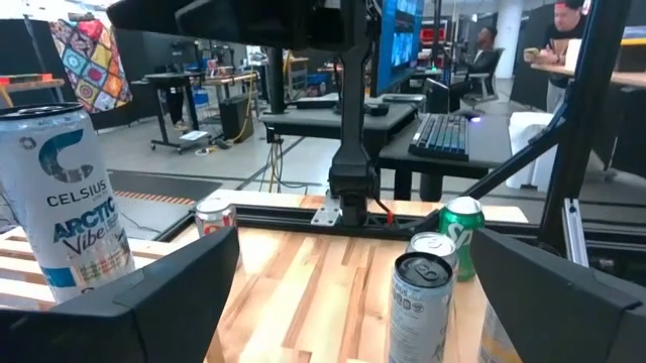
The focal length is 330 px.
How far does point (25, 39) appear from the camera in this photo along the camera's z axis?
4034mm

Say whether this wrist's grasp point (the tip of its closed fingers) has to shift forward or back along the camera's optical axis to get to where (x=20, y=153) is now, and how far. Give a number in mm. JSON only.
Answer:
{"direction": "forward", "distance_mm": 90}

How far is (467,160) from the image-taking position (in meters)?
0.87

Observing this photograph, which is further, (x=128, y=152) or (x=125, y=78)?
(x=125, y=78)

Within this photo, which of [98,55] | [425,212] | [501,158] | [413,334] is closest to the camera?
[413,334]

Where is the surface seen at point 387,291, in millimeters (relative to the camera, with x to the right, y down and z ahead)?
(96, 168, 510)

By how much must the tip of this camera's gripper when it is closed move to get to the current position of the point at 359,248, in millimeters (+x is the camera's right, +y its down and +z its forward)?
(54, 102, 512)

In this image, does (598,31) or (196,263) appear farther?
(598,31)

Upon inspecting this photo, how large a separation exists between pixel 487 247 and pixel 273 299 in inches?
17.90

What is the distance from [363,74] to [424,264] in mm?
386

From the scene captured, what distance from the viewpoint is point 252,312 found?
480mm

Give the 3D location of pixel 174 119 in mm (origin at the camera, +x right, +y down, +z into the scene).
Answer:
(-2102, -903, 4508)

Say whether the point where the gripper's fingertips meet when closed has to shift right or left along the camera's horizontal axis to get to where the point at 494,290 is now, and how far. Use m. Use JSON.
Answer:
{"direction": "right", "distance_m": 0.039}

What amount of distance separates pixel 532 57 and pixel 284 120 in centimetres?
298.0

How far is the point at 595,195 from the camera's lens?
2.71m

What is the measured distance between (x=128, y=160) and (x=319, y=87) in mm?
3042

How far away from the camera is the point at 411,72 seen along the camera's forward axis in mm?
1328

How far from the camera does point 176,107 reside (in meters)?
4.44

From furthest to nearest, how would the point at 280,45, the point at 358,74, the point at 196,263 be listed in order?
1. the point at 358,74
2. the point at 280,45
3. the point at 196,263

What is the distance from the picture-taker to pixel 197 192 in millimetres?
3009

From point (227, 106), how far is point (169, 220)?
219.6cm

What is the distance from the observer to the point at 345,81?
58.6cm

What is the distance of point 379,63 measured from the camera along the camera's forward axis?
871 millimetres

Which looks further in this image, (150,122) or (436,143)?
(150,122)

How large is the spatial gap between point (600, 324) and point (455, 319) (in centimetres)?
44.0

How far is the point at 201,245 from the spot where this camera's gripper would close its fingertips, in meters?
0.05

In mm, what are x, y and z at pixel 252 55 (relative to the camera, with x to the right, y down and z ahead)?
(-1191, -2101, 5316)
